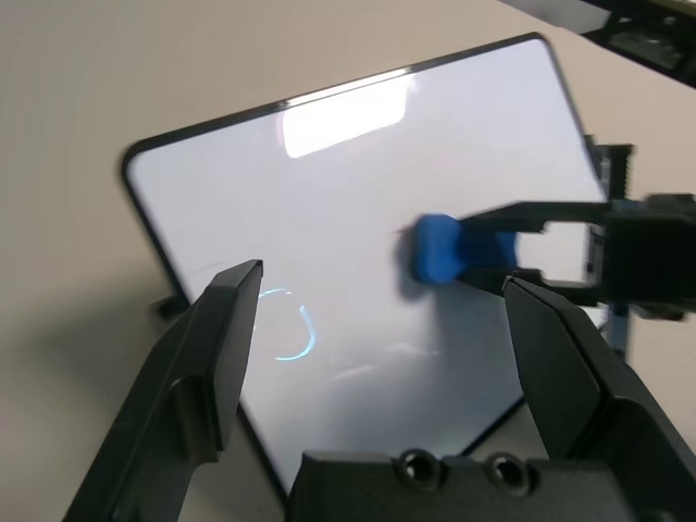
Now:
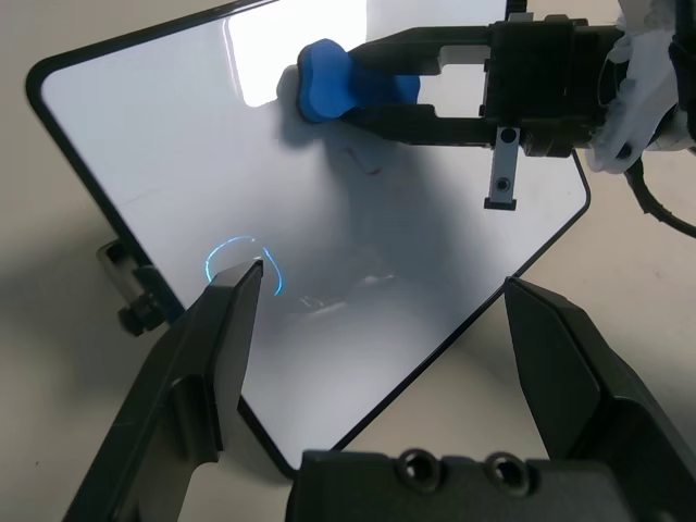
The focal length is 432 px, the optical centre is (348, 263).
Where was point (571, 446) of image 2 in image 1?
on the gripper
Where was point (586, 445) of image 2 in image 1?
on the gripper
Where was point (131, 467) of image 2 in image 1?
on the gripper
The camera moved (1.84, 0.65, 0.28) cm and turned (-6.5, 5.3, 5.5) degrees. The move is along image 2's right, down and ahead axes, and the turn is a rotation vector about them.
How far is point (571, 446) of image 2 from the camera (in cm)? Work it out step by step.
Match in image 1: it moves with the camera, so can't triangulate
Depth: about 8.7 cm
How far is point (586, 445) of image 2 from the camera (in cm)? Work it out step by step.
Match in image 1: it moves with the camera, so can't triangulate
Depth: about 8.5 cm
